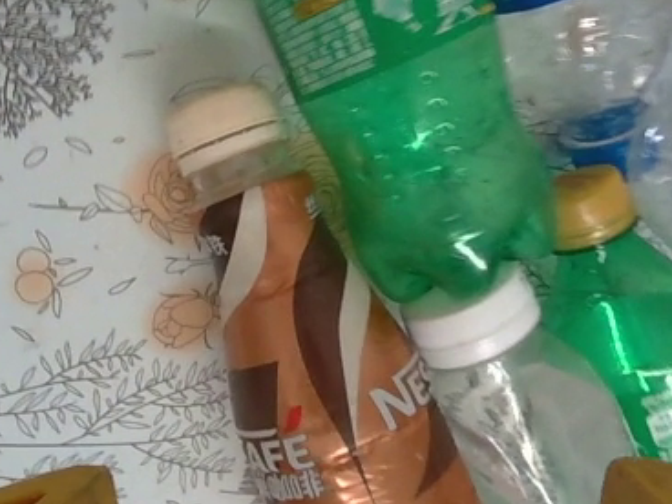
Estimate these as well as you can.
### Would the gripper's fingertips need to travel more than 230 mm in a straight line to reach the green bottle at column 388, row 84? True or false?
false

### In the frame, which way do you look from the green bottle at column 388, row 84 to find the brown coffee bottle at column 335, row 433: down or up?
down

